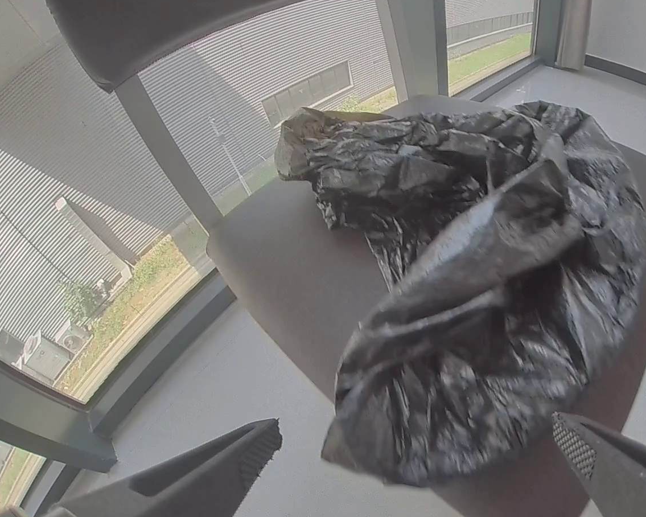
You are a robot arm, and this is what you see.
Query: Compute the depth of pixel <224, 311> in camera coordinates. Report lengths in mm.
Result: approx. 859 mm
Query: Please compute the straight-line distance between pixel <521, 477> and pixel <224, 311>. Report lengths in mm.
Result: approx. 848 mm
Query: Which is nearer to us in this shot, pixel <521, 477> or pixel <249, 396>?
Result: pixel <521, 477>
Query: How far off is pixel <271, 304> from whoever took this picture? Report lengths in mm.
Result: approx. 235 mm
